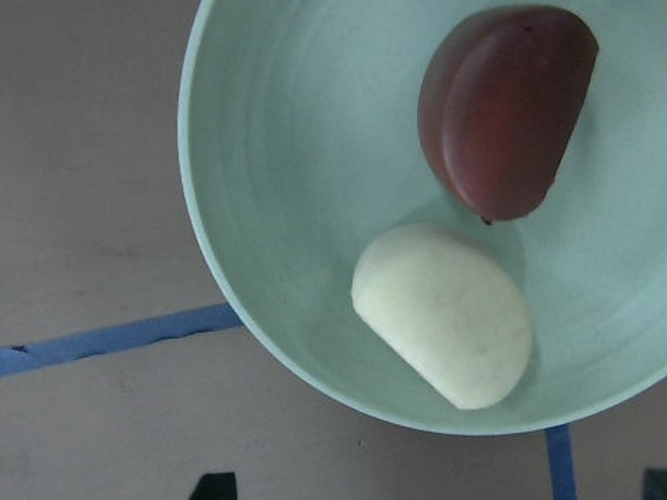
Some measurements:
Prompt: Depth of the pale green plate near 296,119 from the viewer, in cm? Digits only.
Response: 21.5

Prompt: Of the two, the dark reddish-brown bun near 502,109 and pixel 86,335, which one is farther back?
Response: pixel 86,335

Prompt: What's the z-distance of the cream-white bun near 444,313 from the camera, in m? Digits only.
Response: 0.199

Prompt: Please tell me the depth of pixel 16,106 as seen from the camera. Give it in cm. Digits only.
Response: 21.8

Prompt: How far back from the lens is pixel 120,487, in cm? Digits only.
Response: 26.4

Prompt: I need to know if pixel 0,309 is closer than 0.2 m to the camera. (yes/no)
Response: no

